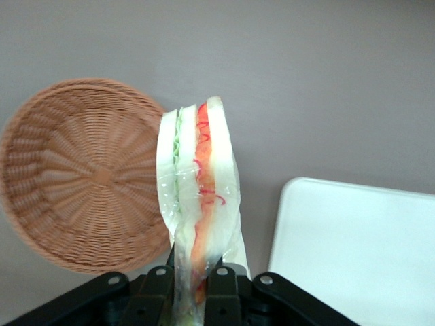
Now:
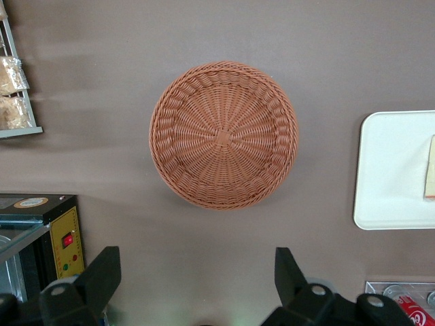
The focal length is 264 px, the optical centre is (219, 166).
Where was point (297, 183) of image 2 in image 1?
hidden
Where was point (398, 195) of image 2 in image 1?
[321, 284]
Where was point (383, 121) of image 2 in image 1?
[309, 188]
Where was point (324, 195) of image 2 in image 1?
hidden
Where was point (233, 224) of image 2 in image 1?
hidden
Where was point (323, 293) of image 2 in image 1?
on the gripper
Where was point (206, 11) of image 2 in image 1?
[107, 17]
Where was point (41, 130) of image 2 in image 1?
out of view
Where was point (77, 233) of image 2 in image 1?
out of view
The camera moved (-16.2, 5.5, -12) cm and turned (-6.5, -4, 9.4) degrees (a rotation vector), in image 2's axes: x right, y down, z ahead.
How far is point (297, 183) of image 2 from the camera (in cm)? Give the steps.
In image 1: hidden, so can't triangulate
Depth by eye: about 58.9 cm
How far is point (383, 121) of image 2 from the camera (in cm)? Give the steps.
In image 1: (309, 188)
Lens distortion: small
Without the rotation = (309, 188) rotated by (6.5, 4, -9.4) degrees = (330, 141)
Disparity in x = 330 - 383 = -53 px
Pixels from centre = 330 - 219 = 111 px
Depth = (focal length * move right - pixels from centre * move ahead) / disparity = (264 * (-16.2) - 111 * (-12)) / (-53) = (-4276.8 - (-1332)) / (-53) = -2944.8 / (-53) = 55.6 cm
